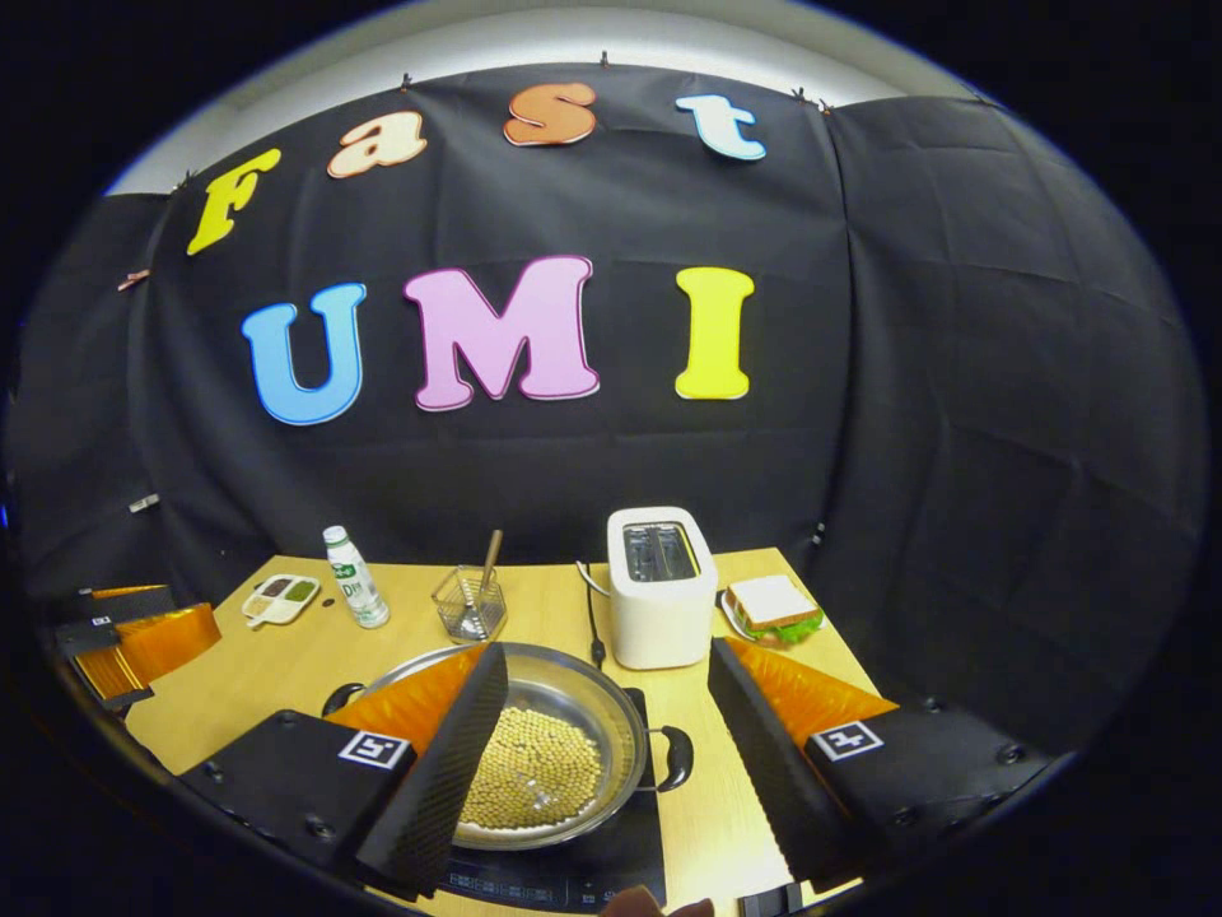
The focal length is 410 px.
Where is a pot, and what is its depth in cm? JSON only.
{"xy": [601, 713], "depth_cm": 32.2}
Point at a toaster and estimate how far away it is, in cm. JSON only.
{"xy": [660, 586], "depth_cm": 43.6}
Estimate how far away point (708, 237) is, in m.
0.730
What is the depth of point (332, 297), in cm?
66.9
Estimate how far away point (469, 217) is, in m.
0.686
